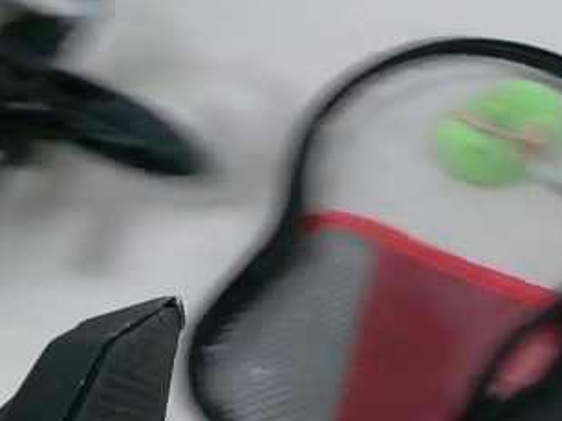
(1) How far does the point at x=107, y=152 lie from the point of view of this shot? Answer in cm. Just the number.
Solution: 35.7
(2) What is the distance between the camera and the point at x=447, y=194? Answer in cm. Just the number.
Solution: 36.4
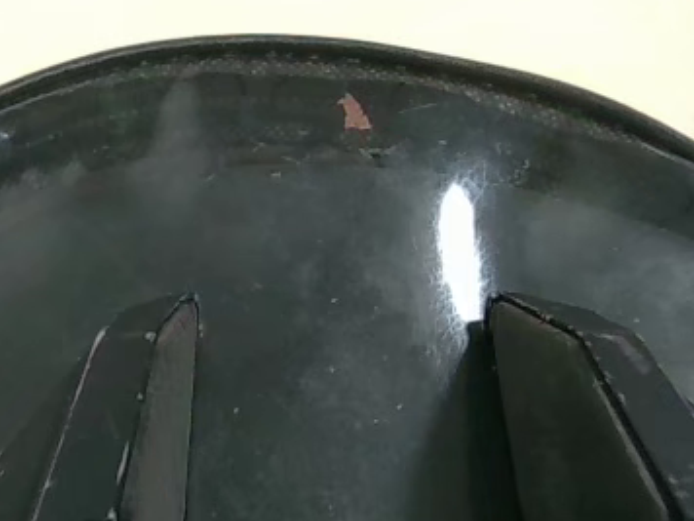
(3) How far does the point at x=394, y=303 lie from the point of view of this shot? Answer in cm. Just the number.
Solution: 11.4
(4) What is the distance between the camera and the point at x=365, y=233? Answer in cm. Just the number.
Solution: 12.0
